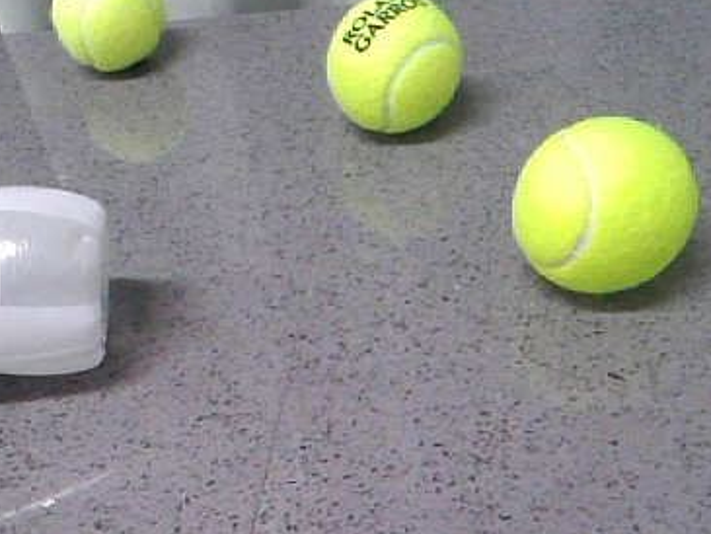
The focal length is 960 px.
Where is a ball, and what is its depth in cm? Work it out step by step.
Pixel: (606, 191)
Edges: (605, 117), (605, 293)
Size in the image = 293 - 117 = 176 px
Actual size: about 6.5 cm
Distance = focal length * actual size / size in the image = 960 * 6.5 / 176 = 35.5 cm
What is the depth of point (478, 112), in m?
0.507
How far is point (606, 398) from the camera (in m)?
0.347
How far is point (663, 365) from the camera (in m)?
0.355
